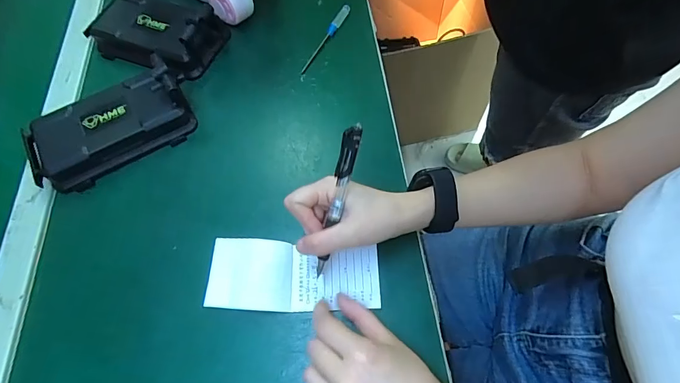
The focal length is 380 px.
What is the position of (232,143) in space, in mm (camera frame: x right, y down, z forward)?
(-130, -58, 457)

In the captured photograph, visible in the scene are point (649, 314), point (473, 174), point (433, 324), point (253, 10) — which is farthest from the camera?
point (253, 10)

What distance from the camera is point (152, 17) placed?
1.668 ft

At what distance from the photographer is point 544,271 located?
385 mm

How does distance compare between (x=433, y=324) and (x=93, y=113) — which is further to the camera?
(x=93, y=113)

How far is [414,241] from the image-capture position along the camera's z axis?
1.255 feet

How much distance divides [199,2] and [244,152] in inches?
10.79

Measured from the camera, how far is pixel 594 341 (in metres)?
0.368

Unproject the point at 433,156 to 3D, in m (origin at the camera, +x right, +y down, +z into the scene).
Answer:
(0.305, -0.114, 1.227)

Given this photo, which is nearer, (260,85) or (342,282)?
(342,282)

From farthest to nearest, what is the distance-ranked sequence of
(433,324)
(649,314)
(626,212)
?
1. (433,324)
2. (626,212)
3. (649,314)

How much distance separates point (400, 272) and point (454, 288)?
7.36 inches

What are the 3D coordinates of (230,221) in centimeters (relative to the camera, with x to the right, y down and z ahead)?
(-11.9, 3.3, 41.2)

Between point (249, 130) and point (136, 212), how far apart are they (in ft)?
0.515

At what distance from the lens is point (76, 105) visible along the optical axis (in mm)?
446

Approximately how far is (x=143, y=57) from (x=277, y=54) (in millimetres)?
180

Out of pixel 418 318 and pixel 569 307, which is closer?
pixel 418 318

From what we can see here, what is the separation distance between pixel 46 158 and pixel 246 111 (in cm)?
22.4

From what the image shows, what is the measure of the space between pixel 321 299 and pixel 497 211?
0.198 m

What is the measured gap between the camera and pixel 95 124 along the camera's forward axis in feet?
1.433

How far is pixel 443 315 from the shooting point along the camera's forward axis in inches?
20.77

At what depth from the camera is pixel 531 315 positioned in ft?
1.436

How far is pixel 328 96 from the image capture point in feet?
1.549
